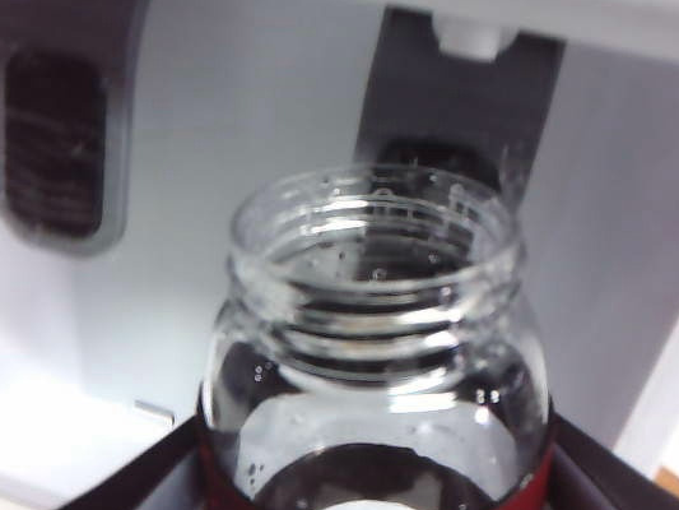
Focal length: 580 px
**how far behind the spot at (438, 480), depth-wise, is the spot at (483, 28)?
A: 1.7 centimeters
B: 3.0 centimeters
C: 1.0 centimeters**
B: 3.0 centimeters

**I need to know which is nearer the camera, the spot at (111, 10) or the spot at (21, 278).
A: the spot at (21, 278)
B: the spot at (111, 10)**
B: the spot at (111, 10)

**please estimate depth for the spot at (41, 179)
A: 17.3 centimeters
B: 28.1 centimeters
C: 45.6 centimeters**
A: 17.3 centimeters

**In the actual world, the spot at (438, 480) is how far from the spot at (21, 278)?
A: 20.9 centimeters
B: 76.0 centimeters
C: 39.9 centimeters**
A: 20.9 centimeters

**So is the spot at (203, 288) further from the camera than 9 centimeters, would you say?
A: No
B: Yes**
B: Yes

